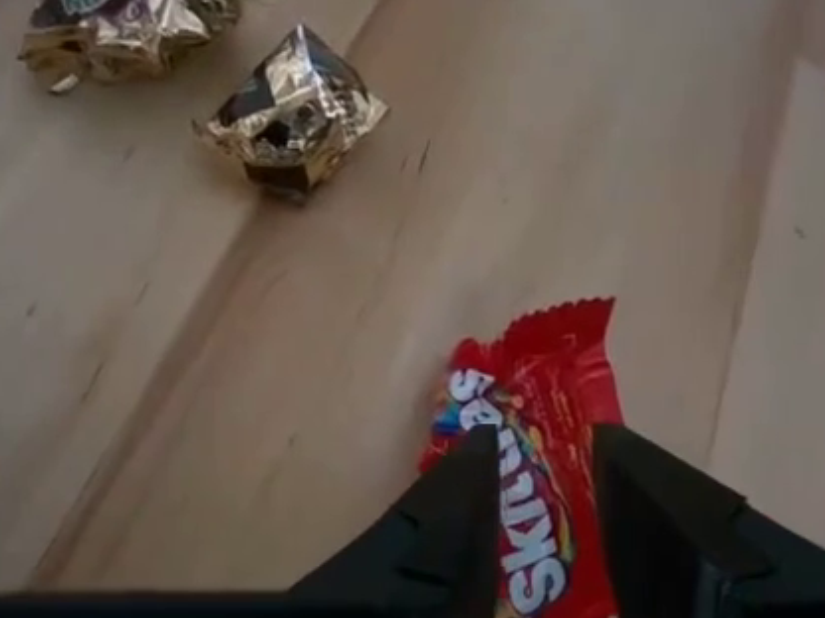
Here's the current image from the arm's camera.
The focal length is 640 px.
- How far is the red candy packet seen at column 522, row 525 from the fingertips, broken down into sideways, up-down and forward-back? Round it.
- 0 cm to the left, 3 cm down and 2 cm forward
